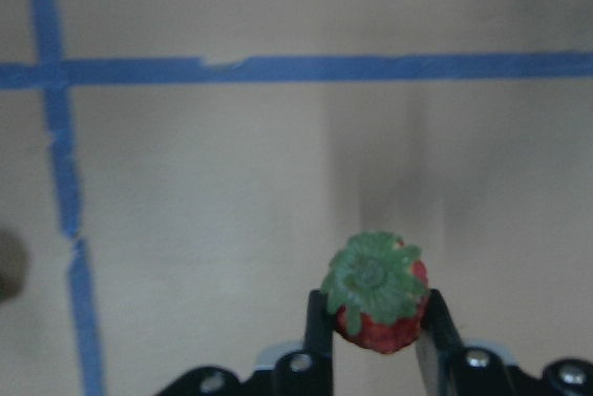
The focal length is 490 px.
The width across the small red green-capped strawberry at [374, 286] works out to 30mm.
